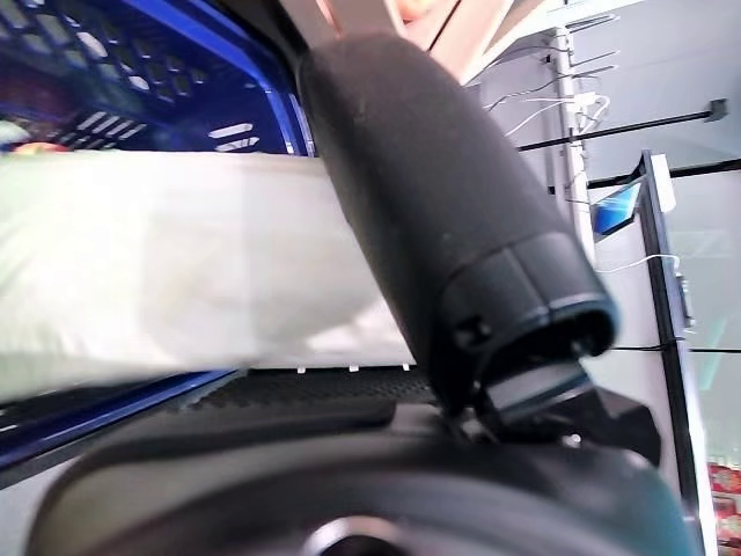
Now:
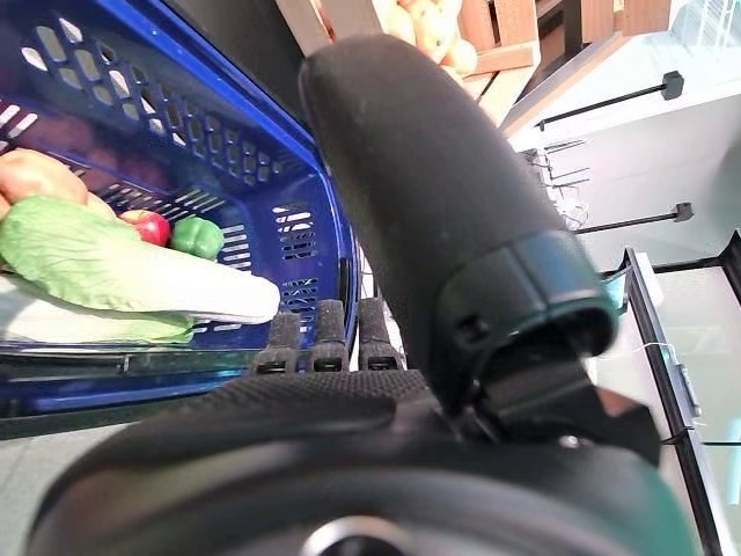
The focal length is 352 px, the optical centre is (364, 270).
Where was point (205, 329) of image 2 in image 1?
hidden
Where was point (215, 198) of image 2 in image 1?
[131, 122]
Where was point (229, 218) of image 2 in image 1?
[158, 146]
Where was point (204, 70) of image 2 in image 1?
out of view
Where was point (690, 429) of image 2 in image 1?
[679, 339]
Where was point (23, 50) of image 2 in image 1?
out of view
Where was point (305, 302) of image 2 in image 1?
hidden
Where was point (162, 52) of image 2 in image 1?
out of view
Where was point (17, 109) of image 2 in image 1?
out of view
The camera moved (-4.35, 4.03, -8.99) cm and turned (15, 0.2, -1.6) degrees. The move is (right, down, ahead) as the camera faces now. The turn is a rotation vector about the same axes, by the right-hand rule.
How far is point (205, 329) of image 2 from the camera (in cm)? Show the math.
Same point in image 1: hidden, so can't triangulate
Depth ≈ 50.1 cm
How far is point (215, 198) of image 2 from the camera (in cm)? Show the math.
Same point in image 1: (131, 122)
Lens distortion: small
Without the rotation = (131, 122) rotated by (-15, -0.2, 1.6) degrees = (149, 216)
Shift in x = 149 − 215 = -66 px
Pixels from centre = 149 − 364 = -215 px
Depth = (focal length × move right − pixels from centre × move ahead) ÷ shift = (352 × (-4.35) − (-215) × (-8.99)) ÷ (-66) = (-1531.2 − 1932.85) ÷ (-66) = -3464.05 ÷ (-66) = 52.5 cm
